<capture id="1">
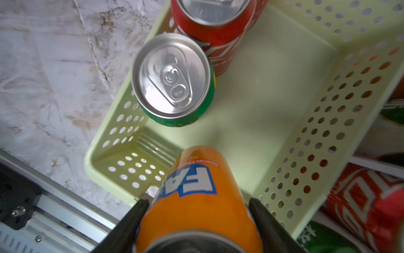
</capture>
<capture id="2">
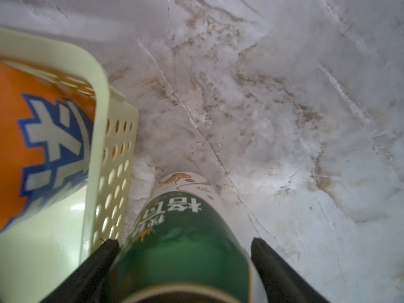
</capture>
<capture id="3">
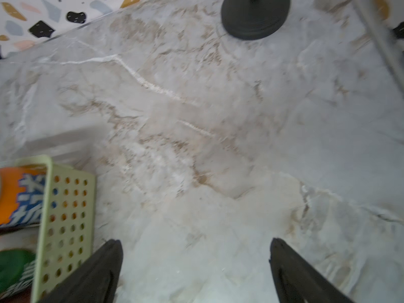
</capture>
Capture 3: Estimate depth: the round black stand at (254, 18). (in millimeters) 277
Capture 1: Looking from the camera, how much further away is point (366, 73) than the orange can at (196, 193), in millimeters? 84
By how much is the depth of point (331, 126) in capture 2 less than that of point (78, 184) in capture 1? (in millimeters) 59
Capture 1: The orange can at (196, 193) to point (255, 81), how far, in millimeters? 187
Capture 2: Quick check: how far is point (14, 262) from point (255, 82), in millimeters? 283
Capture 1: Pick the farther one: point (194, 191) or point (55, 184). point (55, 184)
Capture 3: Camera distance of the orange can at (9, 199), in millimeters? 171
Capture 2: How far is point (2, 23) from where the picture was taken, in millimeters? 130
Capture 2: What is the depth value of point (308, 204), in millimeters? 175
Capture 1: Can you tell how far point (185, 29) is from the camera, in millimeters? 105
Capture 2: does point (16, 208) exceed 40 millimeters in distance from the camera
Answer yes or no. yes
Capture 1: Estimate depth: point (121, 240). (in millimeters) 64
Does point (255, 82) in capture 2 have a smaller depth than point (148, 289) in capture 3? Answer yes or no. yes
